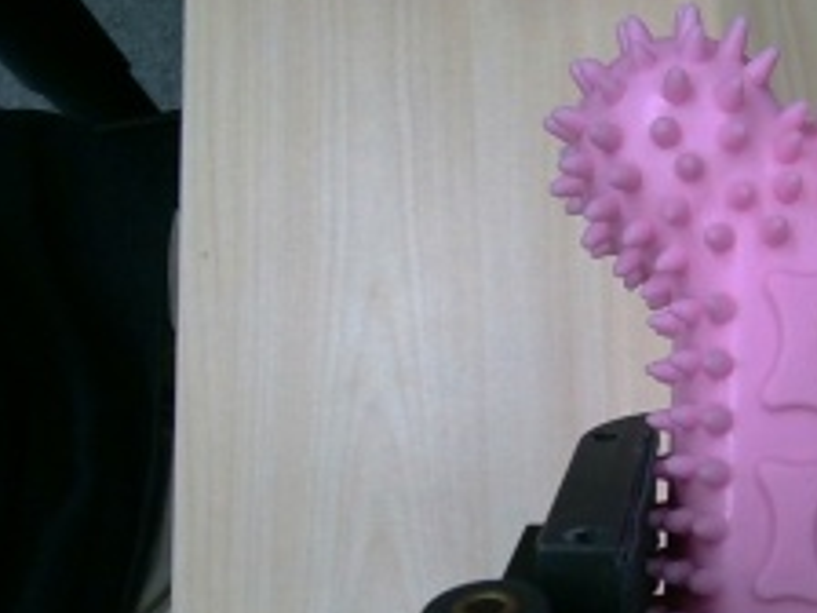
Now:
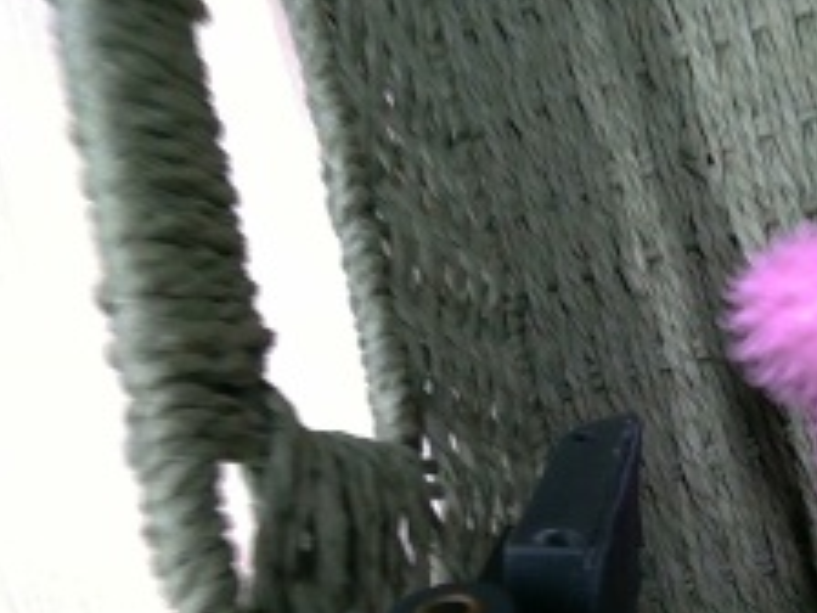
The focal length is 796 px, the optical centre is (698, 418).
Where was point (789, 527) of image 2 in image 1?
out of view
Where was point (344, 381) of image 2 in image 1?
hidden
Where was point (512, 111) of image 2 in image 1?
out of view
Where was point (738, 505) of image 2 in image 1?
out of view
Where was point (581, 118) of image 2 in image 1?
out of view
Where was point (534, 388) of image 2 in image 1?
out of view
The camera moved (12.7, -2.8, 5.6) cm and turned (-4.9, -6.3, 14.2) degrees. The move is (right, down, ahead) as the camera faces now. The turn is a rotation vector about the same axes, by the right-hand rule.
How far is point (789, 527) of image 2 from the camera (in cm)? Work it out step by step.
Same point in image 1: out of view, so can't triangulate
Estimated depth ≈ 18.3 cm
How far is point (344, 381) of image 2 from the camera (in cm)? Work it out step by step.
Same point in image 1: hidden, so can't triangulate
Estimated depth ≈ 20.5 cm
